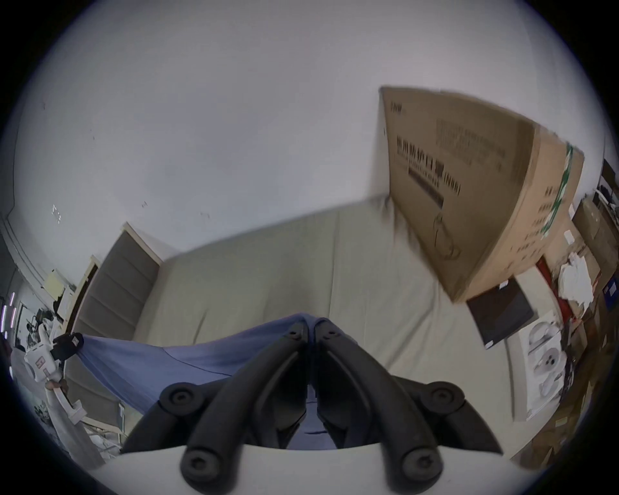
1. Not the pixel distance, the real one: how far is the point at (285, 351) from the point at (275, 215)?
84.8 cm
2. Judge whether the point at (275, 215) lies more than 180 cm away from the camera.
No
3. Which is the far one, the point at (420, 237) or the point at (381, 313)?
The point at (420, 237)
